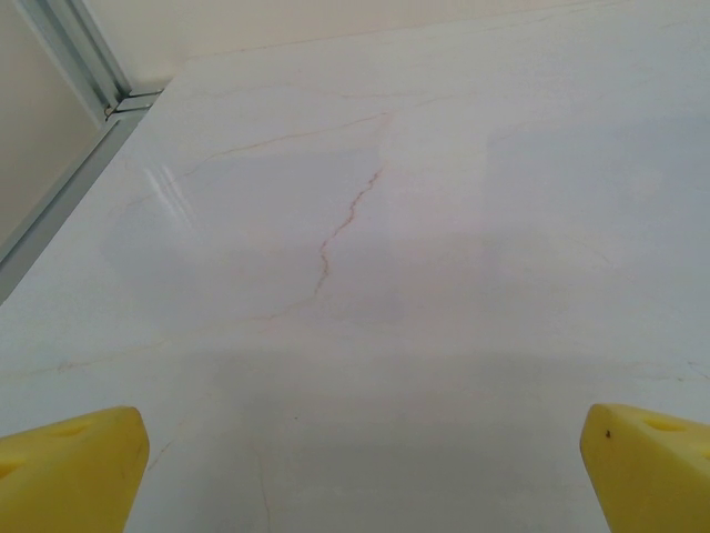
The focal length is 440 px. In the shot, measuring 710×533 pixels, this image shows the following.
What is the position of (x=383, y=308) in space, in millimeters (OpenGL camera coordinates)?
(12, -19, -196)

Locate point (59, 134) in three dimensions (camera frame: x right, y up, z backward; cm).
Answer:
(-28.4, 12.5, -41.4)

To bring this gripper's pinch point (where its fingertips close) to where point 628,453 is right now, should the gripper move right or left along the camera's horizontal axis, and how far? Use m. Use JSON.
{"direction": "right", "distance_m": 0.048}

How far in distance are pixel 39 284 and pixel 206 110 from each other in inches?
7.35

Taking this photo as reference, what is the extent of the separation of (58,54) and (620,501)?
1.717 feet

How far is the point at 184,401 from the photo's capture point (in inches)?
7.10

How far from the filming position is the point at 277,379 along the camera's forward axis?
18.0cm

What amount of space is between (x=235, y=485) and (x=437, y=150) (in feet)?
0.69

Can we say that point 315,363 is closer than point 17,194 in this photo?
Yes

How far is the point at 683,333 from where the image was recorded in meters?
0.17

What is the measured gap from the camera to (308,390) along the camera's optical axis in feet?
0.57

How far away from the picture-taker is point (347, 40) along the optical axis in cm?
40.5

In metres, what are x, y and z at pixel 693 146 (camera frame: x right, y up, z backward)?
(0.183, 0.065, -0.234)

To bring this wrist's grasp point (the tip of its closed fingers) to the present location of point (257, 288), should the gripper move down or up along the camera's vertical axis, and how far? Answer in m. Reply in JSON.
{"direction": "up", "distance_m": 0.024}

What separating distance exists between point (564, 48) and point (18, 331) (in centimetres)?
40.2

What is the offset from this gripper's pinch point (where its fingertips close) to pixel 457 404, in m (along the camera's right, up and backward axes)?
(0.036, -0.017, -0.068)

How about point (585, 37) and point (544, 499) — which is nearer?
point (544, 499)

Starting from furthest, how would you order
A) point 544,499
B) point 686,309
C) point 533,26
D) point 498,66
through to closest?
1. point 533,26
2. point 498,66
3. point 686,309
4. point 544,499

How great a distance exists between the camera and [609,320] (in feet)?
0.57

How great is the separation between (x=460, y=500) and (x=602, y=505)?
61 mm

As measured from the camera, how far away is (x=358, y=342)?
18.6cm

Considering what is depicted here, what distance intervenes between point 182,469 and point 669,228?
0.762 feet

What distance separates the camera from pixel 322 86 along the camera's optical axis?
0.35 m

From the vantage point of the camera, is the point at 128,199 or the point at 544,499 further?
the point at 128,199

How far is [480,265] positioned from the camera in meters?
0.20

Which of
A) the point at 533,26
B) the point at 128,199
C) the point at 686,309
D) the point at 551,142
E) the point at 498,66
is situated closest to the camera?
the point at 686,309

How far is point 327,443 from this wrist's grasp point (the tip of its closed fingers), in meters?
0.07
